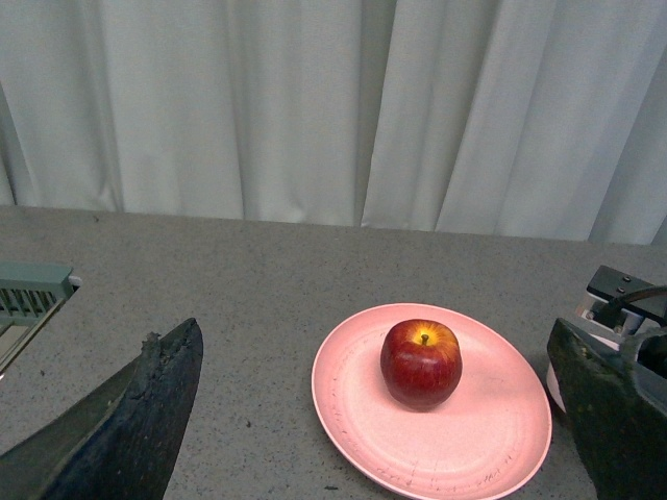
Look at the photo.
the apple_width: 0.073 meters.
